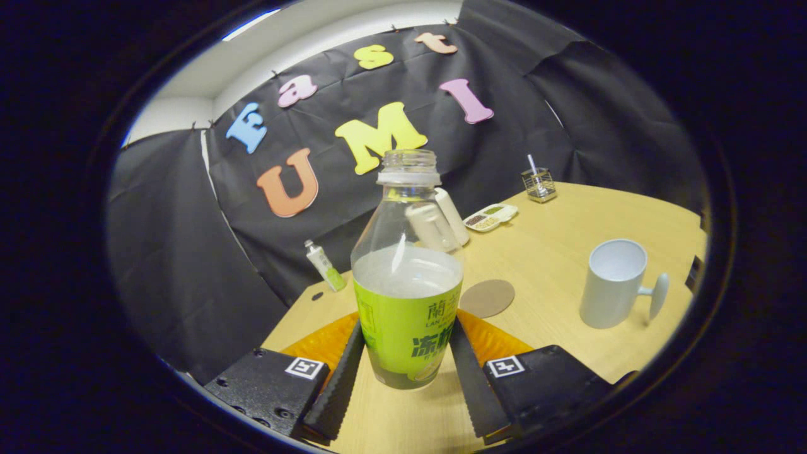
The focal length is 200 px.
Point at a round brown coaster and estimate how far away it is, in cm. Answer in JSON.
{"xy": [486, 300], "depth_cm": 29.3}
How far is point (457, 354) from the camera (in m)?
0.097
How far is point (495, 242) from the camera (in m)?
0.481
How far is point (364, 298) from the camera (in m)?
0.097
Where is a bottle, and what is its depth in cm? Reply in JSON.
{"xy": [407, 251], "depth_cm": 9.4}
